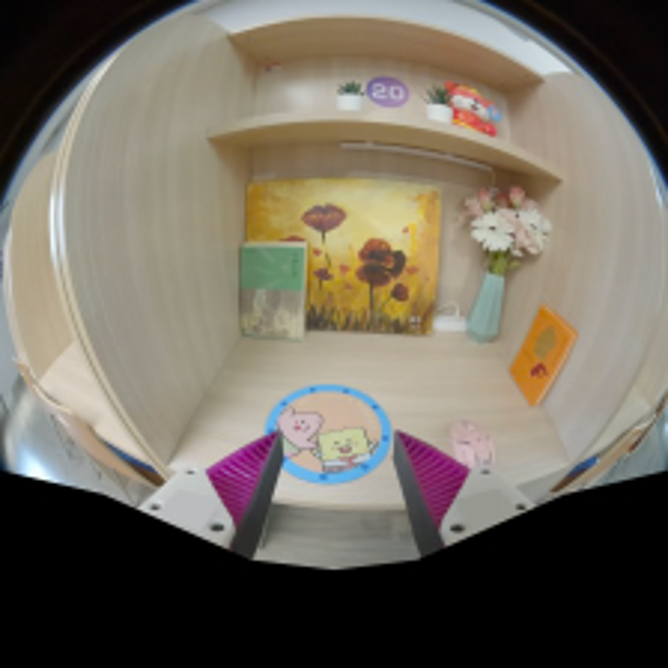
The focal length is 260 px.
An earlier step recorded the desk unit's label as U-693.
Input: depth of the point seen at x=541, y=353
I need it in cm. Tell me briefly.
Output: Somewhere near 42.5cm.
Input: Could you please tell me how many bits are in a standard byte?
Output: Eight bits
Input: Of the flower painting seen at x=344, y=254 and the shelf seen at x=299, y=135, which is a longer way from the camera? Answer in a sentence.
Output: That would be the flower painting.
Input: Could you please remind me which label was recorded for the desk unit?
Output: The recorded label for the desk unit was U-693.
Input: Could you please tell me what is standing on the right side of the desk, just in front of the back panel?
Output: It is a light teal vase holding pink and white flowers.
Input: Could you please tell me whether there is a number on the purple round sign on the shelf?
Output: Yes, there is.
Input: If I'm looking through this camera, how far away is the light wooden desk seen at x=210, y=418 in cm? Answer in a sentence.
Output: The depth is 43.0cm.
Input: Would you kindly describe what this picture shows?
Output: A two-fingered gripper reaches toward a light wooden desk nook decorated with artwork, flowers, books and small ornaments on a shelf.
